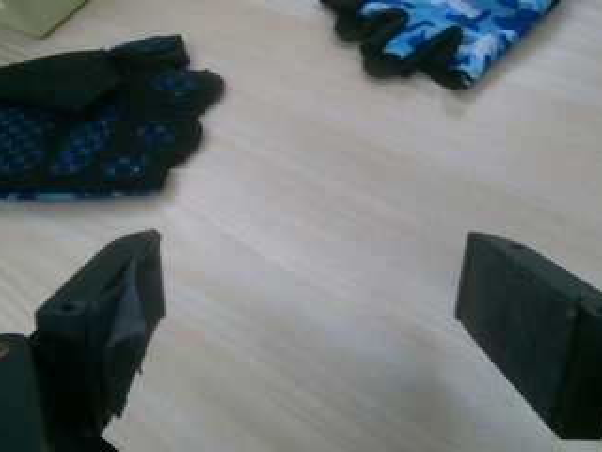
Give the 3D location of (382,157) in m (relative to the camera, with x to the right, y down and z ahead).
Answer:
(0.031, -0.026, 0.159)

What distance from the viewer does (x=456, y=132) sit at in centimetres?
16.3

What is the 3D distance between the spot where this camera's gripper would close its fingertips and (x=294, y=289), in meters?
0.027

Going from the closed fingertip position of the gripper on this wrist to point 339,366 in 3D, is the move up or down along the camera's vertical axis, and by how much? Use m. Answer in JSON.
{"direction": "down", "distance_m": 0.035}

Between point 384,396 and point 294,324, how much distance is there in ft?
0.109

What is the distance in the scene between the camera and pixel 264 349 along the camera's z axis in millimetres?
126

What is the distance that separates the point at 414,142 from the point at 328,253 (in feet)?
0.191

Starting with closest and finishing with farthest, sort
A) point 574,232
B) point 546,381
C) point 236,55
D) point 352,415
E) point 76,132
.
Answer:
point 546,381 → point 352,415 → point 574,232 → point 76,132 → point 236,55

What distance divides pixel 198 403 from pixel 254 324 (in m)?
0.029

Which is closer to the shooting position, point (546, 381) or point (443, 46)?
point (546, 381)

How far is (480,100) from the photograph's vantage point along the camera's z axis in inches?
6.69

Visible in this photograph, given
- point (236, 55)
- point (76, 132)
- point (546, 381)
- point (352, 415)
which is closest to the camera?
point (546, 381)

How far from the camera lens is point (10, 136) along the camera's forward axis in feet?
0.530

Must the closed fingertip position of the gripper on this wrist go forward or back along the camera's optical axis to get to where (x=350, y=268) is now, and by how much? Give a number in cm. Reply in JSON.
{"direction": "forward", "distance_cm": 2.5}

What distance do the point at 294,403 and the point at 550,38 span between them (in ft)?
0.606

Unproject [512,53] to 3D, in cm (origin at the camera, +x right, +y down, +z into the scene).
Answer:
(9.1, -7.4, 18.2)

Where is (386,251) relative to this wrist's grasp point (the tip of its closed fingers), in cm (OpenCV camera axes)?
(2.8, 0.2, 2.7)

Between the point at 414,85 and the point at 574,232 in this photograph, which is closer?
the point at 574,232

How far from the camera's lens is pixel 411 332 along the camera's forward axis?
127 millimetres

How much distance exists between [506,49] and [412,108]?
5.3cm

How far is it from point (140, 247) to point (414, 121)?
4.85 inches

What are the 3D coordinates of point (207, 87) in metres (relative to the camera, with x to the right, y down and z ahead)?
(-0.041, -0.061, 0.177)

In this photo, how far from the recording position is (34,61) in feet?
0.588

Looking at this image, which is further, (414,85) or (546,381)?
(414,85)

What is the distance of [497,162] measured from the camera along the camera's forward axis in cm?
15.5

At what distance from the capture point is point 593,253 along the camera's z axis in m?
0.136

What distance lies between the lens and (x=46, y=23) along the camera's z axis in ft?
0.670
